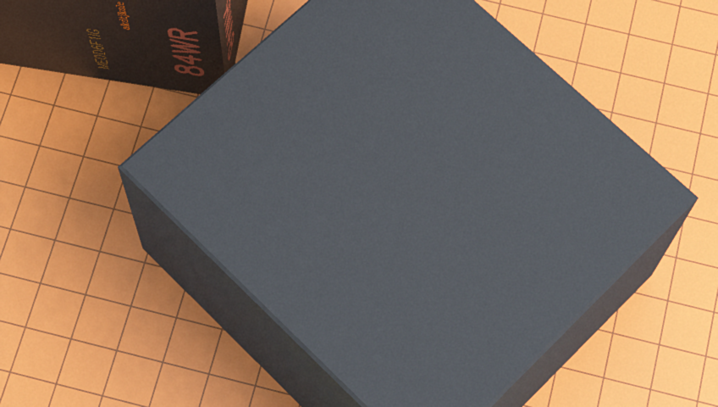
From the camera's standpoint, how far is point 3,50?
435mm

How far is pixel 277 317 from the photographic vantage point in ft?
1.182

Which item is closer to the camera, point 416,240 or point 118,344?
point 416,240

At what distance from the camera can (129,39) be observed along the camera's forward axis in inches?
16.40

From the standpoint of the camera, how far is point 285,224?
0.368 meters

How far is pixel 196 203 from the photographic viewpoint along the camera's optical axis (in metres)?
0.369

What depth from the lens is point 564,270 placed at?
366 mm

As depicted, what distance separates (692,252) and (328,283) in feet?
0.378

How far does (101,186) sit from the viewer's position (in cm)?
43.3

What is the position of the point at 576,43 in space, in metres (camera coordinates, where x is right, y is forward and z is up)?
(0.060, 0.451, 0.044)

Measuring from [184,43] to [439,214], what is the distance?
0.287ft

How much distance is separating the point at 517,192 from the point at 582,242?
0.018m

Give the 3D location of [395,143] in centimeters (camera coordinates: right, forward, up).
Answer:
(0.8, 37.6, 1.4)

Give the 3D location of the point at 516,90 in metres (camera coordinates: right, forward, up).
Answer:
(0.037, 0.381, 0.026)

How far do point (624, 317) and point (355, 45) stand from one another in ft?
0.340

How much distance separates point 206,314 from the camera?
1.381 ft

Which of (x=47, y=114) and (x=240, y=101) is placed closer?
(x=240, y=101)

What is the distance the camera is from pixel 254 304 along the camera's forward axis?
365 mm

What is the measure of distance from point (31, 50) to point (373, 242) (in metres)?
0.121

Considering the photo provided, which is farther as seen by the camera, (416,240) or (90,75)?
(90,75)

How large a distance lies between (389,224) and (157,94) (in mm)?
101
